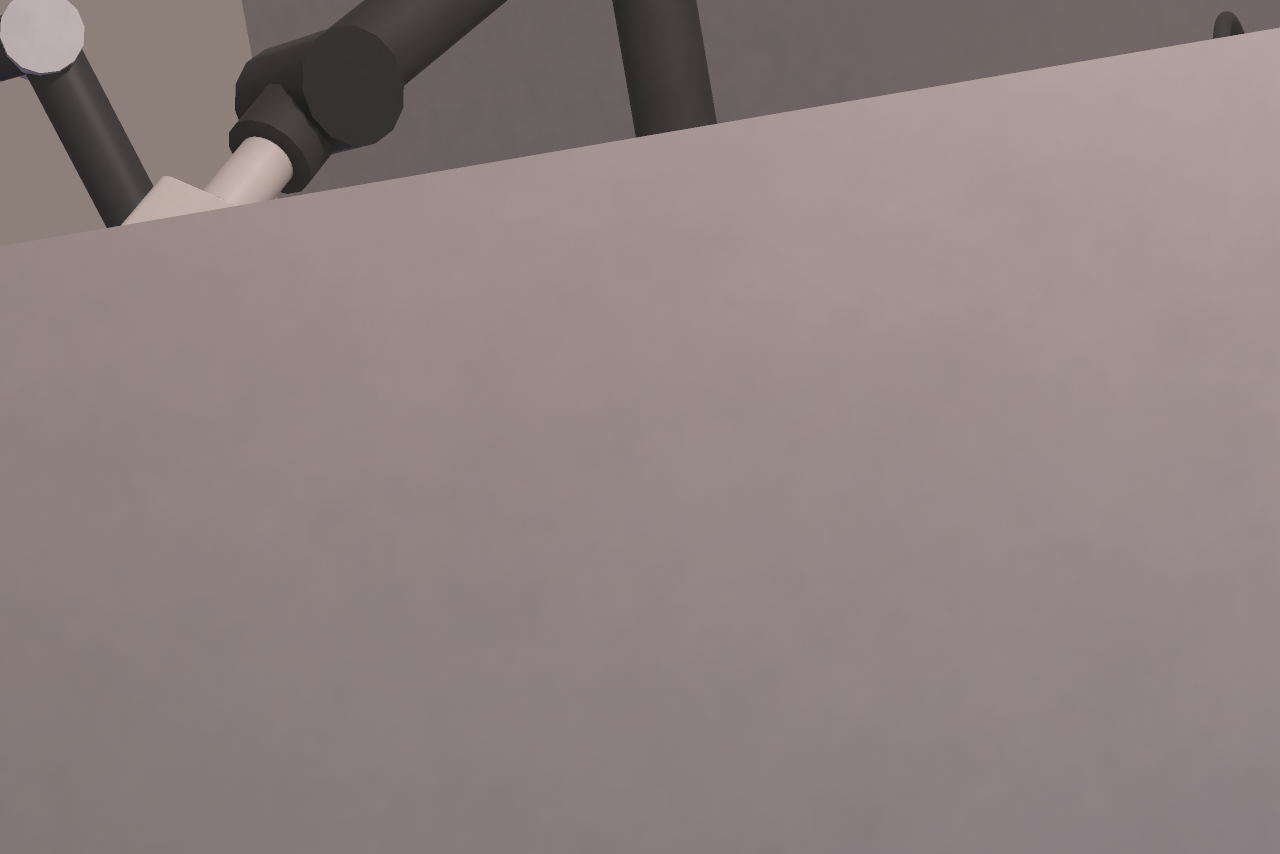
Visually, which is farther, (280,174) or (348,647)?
(280,174)

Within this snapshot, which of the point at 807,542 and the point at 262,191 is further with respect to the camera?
the point at 262,191

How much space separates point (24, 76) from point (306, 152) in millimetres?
277

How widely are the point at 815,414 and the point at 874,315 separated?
0.051m

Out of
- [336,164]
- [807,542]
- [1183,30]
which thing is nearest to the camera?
[807,542]

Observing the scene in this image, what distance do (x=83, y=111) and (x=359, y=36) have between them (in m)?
0.232

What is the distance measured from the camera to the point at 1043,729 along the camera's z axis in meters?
0.959

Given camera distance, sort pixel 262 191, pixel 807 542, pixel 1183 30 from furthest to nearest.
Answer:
pixel 1183 30 > pixel 262 191 > pixel 807 542

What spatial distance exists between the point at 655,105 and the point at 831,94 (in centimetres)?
389.5

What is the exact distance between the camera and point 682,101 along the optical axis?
5.439 feet

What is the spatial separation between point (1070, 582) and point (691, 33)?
0.816 metres

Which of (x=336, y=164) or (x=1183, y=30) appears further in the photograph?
(x=336, y=164)

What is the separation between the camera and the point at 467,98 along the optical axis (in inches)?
247.85

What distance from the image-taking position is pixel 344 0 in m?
6.550

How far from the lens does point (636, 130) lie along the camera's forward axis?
1684 millimetres

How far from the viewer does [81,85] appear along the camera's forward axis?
1.581 meters

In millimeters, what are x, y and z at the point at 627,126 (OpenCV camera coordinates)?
(-34, -829, 5928)

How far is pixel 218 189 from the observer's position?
4.721ft

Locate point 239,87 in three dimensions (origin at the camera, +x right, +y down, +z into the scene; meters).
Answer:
(-0.286, -0.243, 1.534)

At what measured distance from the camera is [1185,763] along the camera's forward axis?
959mm

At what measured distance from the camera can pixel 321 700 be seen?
3.182 feet

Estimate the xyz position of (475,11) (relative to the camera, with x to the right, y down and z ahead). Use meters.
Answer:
(-0.120, -0.304, 1.570)

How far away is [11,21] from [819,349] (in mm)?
850
